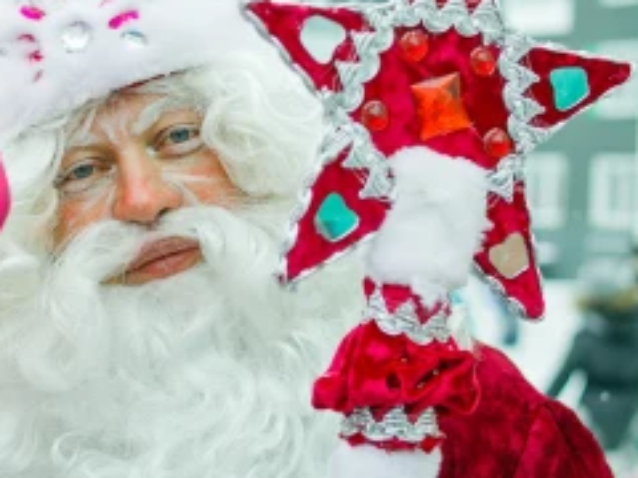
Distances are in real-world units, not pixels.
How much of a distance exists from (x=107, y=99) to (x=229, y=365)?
40 centimetres

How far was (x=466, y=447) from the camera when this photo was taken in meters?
1.81

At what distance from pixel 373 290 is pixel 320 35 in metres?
0.28

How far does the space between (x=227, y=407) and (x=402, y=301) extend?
427 mm

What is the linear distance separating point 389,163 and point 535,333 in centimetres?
1488

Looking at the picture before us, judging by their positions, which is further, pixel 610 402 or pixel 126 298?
pixel 610 402

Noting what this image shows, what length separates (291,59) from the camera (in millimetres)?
1572

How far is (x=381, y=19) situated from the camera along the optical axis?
1.59m

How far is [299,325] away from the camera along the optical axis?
201 centimetres

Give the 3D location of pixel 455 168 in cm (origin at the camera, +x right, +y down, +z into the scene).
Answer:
(15, -8, 156)

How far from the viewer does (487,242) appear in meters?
1.65

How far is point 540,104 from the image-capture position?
164cm

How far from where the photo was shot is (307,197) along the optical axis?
1558 millimetres

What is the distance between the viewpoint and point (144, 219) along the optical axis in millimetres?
1937

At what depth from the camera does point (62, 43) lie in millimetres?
1954

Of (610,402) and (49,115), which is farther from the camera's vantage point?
(610,402)

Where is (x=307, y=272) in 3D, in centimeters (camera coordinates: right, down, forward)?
(-1, 4, 157)

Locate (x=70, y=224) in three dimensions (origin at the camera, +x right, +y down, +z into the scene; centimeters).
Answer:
(-35, -2, 199)

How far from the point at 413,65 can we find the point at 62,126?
0.60 metres

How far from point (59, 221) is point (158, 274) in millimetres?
166
